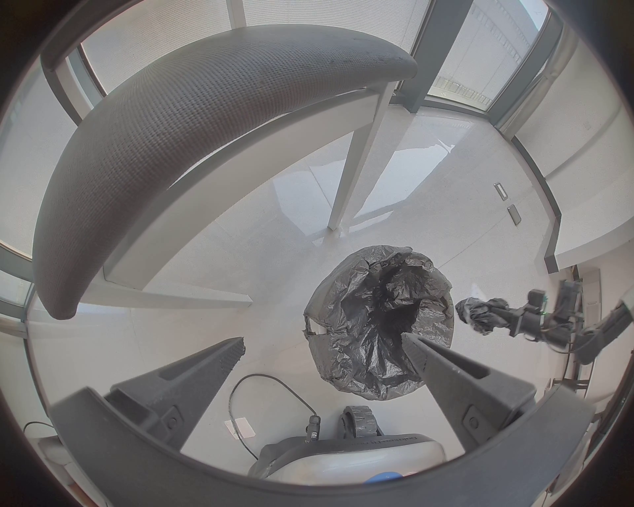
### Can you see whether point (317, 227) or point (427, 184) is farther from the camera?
I think point (427, 184).

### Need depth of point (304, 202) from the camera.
About 0.535 m from the camera.

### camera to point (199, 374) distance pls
Estimated at 0.051 m.

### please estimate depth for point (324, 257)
I'd say 0.492 m.

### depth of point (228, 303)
0.294 m or so.

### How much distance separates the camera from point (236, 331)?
It's about 0.417 m away.

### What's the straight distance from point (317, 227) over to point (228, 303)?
About 0.328 m apart.

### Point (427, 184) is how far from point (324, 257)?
~0.547 m

